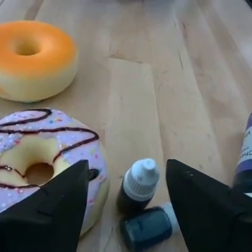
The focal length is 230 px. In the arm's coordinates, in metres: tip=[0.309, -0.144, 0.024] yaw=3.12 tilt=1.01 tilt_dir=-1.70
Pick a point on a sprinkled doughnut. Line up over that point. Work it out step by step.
Sprinkled doughnut: pixel (33, 166)
Going straight down, the gripper lands at: (127, 171)
Error right in the image ~ -0.050 m
Error up in the image ~ 0.014 m
Image right, in the arm's axes = (cos(yaw), sin(yaw)) = (cos(3.12), sin(3.12)) = (-1.000, 0.022)
Image up, in the arm's axes = (-sin(yaw), cos(yaw)) = (-0.022, -1.000)
Move = error right * image right + error up * image up = -0.050 * (-1.000, 0.022) + 0.014 * (-0.022, -1.000) = (0.050, -0.015) m
New position = tip + move = (0.309, -0.144) + (0.050, -0.015) = (0.359, -0.159) m
Length of the move = sqrt(0.050**2 + (-0.015)**2) = 0.052 m
Lined up to begin with (within 0.02 m)? 0.052 >= 0.02, so no
